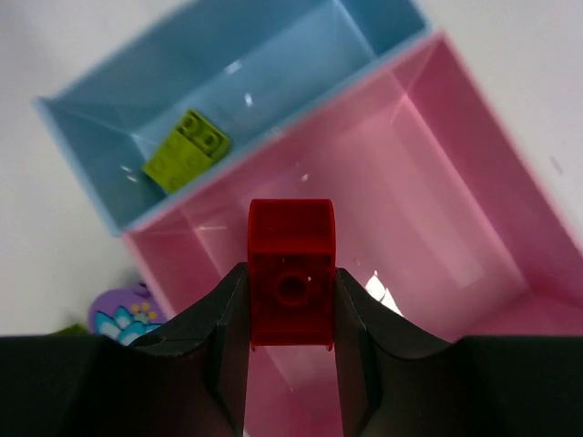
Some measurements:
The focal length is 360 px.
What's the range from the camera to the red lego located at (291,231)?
Close to 13.8 cm.
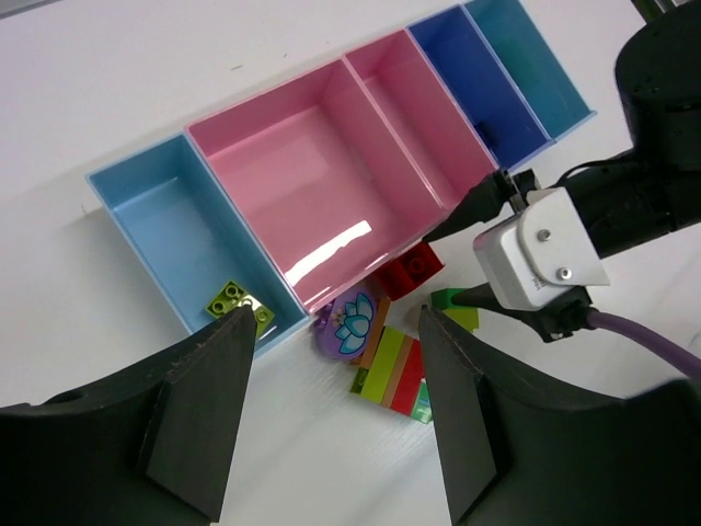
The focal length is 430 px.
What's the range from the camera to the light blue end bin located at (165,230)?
Close to 35.8 cm.
